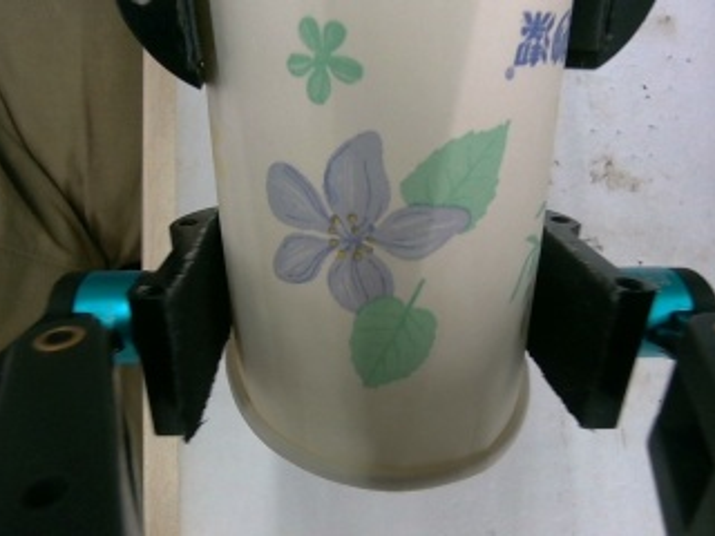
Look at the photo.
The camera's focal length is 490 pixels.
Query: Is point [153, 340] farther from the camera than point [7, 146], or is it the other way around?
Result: Point [7, 146]
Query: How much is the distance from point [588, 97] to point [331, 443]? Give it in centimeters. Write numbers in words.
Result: Nineteen centimetres
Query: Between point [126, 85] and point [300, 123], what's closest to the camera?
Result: Point [300, 123]
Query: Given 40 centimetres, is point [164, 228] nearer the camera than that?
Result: Yes
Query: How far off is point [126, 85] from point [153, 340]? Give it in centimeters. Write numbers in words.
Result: Twenty-seven centimetres
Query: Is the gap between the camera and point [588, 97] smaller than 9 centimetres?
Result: No
